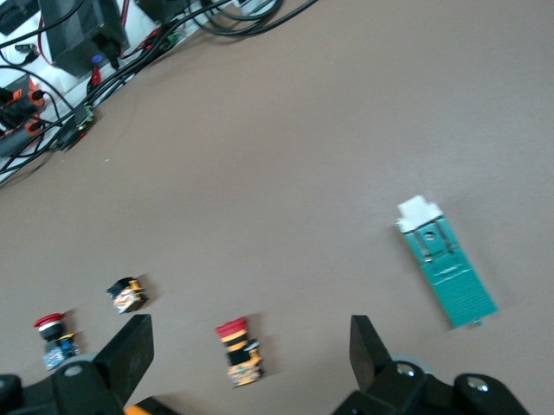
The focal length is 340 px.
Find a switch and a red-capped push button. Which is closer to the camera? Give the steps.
Switch: pixel (445, 262), depth ≈ 32.9 cm
Red-capped push button: pixel (236, 354), depth ≈ 40.0 cm
Comparison: 32.9 < 40.0
Closer to the camera: switch
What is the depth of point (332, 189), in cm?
41.2
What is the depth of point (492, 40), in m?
0.370
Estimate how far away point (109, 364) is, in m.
0.113
